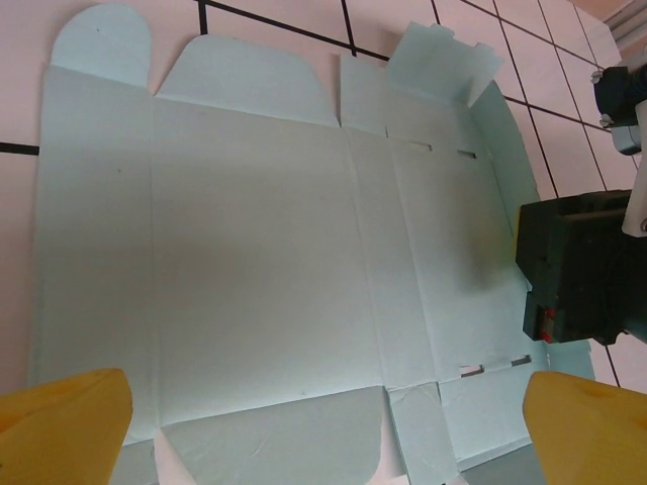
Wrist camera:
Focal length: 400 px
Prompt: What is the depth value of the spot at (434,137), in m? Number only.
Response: 0.280

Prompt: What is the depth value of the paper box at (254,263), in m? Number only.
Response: 0.182

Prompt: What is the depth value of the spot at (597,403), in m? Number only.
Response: 0.074

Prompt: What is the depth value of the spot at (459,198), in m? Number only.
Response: 0.273

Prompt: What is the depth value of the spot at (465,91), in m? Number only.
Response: 0.307

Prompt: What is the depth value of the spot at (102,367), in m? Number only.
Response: 0.141

